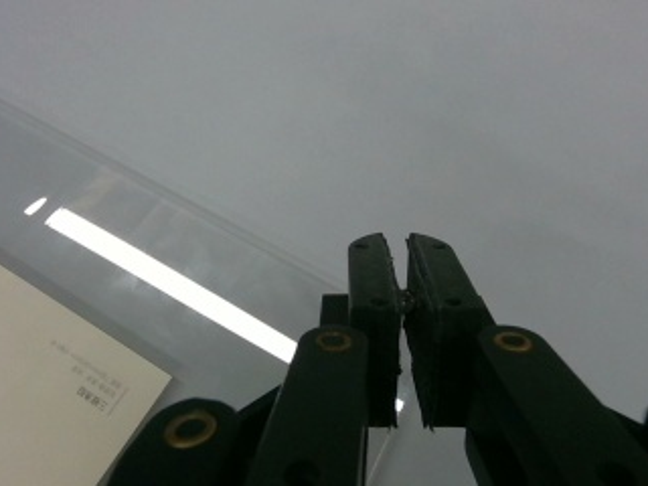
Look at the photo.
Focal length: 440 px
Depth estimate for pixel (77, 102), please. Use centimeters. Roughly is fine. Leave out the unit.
18
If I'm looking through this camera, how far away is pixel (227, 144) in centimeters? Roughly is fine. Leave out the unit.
18
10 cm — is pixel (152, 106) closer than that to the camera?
no
